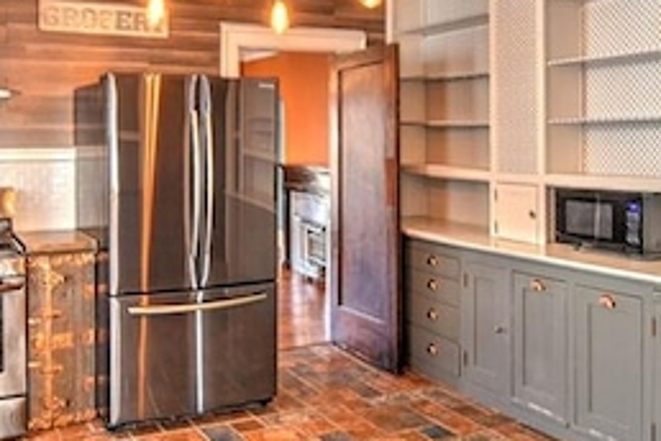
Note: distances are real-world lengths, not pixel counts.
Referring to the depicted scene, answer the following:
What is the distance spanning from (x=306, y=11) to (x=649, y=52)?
2.35 meters

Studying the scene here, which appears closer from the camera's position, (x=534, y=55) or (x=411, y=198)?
(x=534, y=55)

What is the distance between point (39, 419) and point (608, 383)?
281cm

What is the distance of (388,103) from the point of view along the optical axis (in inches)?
185

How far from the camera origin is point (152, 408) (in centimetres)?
400

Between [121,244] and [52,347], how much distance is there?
66 cm

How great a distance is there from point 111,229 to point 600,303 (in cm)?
243

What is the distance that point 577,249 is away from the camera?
4.15 metres

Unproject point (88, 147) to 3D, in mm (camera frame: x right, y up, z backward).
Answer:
(-1424, 434, -4228)

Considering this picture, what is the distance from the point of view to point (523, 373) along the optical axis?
4204 mm

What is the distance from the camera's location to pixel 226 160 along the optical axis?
4056 mm

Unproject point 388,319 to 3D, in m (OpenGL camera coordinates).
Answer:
(0.34, -0.60, -4.93)

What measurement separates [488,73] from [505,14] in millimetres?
438

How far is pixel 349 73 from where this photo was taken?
5051 millimetres

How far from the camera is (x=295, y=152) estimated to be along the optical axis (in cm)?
891

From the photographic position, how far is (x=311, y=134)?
884 cm

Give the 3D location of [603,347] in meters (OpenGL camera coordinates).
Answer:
(1.25, -0.57, -3.77)

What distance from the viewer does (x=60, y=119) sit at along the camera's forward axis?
14.8 feet

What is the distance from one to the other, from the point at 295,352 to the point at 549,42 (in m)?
2.66
